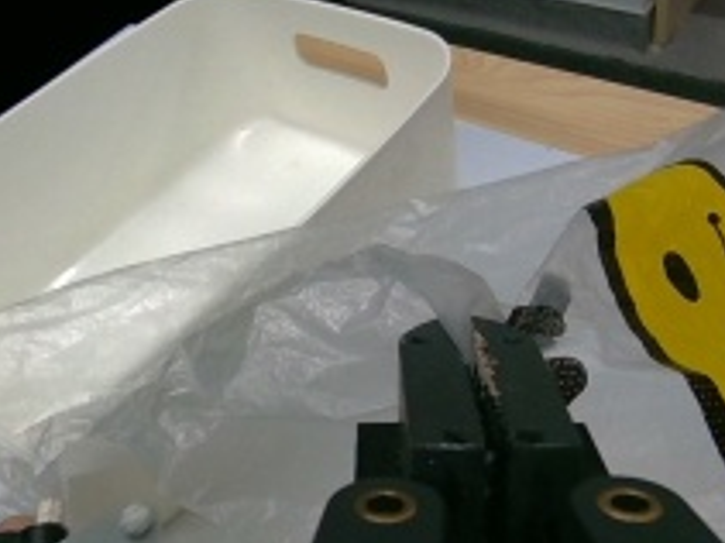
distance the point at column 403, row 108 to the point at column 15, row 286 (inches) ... 9.3
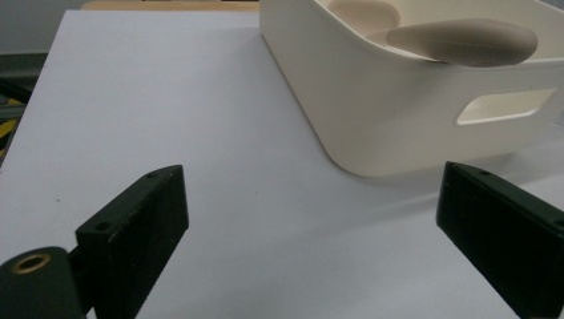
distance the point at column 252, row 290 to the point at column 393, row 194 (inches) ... 4.5
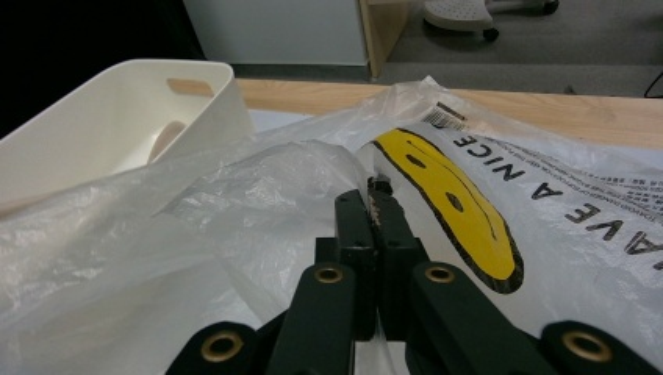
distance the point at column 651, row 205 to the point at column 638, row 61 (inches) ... 57.3
